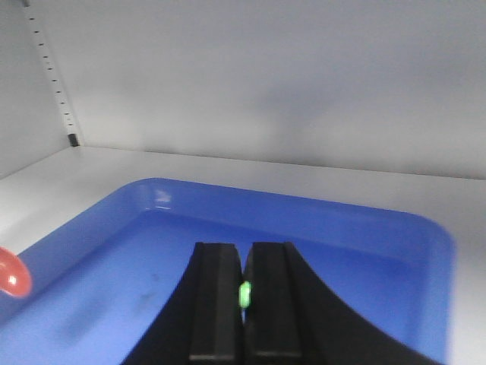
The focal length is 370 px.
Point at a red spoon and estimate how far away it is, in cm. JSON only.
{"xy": [16, 280], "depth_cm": 22.6}
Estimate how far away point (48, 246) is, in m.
0.34
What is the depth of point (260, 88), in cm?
47.8
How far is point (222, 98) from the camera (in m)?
0.51
